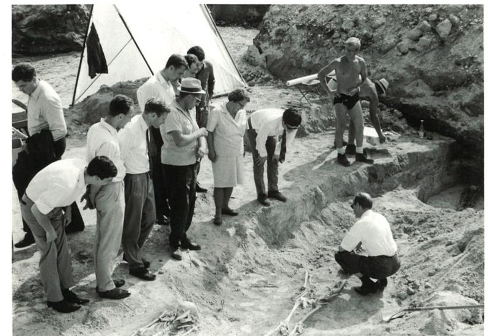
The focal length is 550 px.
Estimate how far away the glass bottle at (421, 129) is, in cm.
968.0
